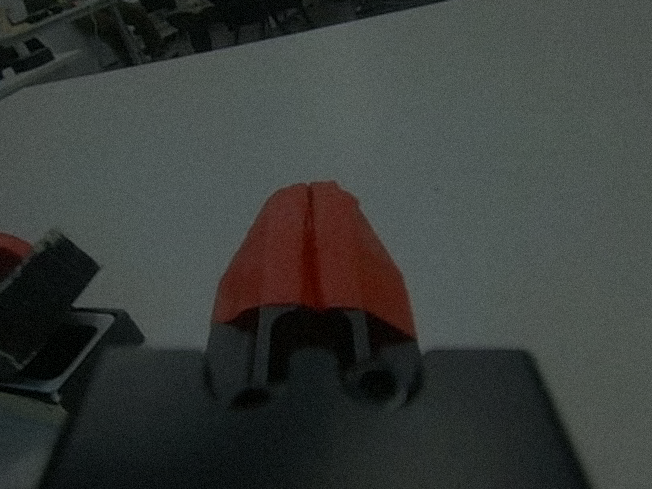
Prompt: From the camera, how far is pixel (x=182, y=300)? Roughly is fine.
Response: 22 centimetres

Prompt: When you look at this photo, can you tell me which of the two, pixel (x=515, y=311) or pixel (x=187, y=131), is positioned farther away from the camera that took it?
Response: pixel (x=187, y=131)

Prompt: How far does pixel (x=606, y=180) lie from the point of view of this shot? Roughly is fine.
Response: 20 centimetres

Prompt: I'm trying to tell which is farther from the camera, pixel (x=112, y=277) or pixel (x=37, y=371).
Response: pixel (x=112, y=277)

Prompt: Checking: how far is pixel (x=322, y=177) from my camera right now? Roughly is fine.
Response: 27 centimetres

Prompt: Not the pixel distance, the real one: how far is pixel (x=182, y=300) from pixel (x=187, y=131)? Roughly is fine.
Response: 22 centimetres

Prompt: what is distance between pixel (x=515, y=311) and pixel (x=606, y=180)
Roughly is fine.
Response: 8 centimetres

